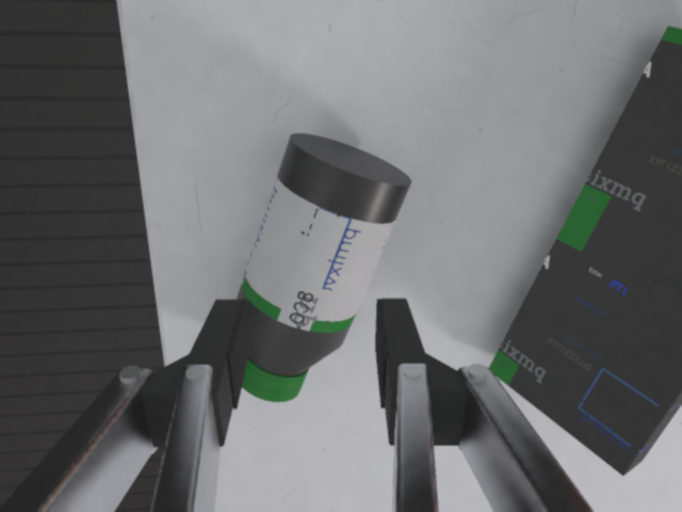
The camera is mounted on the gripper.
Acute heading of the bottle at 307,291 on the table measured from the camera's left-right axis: 70 deg
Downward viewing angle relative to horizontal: 64 deg
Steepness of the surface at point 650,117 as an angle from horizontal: 57 deg
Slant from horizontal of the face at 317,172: 36 deg
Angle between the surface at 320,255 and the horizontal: 9 deg
